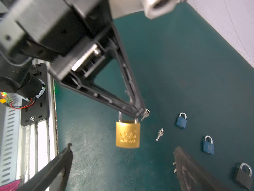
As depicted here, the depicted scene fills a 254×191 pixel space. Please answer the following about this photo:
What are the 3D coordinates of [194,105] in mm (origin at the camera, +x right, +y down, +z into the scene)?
(212, 30, 348)

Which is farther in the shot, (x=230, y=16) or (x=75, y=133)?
(x=230, y=16)

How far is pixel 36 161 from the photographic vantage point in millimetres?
268

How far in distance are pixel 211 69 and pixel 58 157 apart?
0.51 metres

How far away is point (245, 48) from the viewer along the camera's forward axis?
43.3cm

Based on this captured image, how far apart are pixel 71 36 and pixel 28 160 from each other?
1.124ft

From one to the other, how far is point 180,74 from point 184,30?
0.801 ft

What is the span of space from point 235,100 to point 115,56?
0.46 meters

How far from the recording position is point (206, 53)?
441 mm

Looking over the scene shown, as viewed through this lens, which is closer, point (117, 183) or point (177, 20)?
point (117, 183)

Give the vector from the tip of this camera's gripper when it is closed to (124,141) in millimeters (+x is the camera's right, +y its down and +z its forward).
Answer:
(1, -4, 14)

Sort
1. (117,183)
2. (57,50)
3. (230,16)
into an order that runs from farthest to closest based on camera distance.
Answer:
(230,16), (117,183), (57,50)

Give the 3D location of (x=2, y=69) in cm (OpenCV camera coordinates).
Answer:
(-25.7, -5.0, 21.2)

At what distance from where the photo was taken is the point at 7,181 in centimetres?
24.7

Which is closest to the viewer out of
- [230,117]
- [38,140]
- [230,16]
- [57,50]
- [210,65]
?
[57,50]

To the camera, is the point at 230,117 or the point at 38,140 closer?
the point at 38,140

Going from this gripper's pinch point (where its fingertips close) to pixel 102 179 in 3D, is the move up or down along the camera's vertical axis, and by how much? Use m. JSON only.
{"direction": "down", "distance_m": 0.140}

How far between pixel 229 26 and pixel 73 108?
2.254 feet

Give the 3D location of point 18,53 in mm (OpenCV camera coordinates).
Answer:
(-65, -24, 62)

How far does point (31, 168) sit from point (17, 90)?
0.604 ft

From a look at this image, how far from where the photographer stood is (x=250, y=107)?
356 millimetres

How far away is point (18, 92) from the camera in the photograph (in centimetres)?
27.6

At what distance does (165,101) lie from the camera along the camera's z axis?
34.8 centimetres

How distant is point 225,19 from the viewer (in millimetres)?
463

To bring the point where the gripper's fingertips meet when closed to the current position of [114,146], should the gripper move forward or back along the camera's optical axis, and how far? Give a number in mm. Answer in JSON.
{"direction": "forward", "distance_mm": 194}

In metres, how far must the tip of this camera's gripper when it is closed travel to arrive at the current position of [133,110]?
0.04

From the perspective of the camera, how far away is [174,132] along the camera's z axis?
0.31 m
